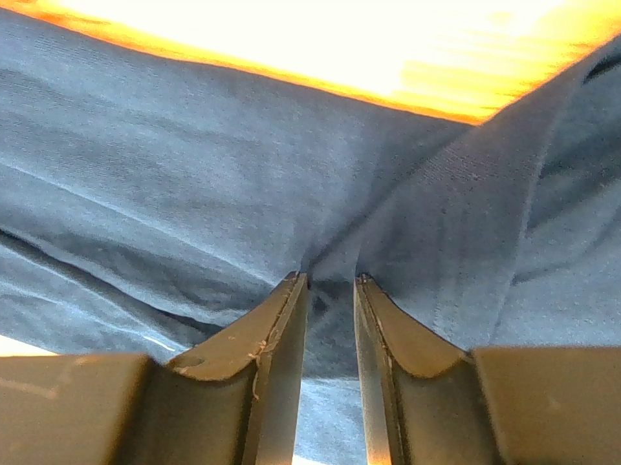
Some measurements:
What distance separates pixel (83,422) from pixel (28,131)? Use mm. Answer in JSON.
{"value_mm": 150}

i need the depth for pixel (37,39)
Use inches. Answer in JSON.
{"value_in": 5.0}

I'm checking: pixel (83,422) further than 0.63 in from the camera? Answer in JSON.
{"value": true}

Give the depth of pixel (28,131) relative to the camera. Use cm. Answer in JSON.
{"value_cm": 14.8}

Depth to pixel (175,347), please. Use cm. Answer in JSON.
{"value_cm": 20.0}

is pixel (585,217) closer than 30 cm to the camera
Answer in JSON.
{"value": true}

